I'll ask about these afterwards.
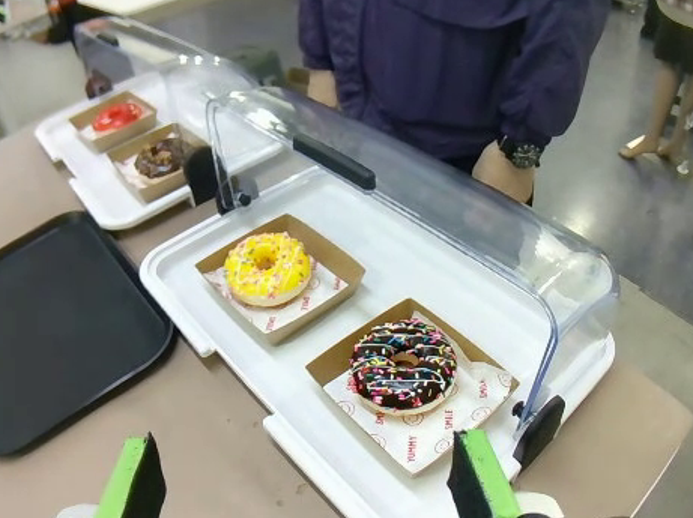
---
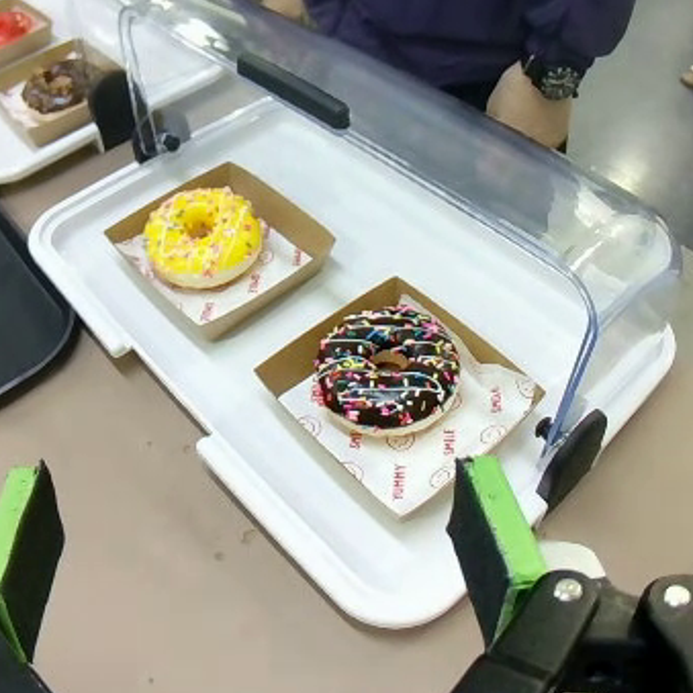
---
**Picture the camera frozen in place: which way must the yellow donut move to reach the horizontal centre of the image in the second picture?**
Right

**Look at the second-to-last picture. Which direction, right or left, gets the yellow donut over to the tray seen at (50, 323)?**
Left

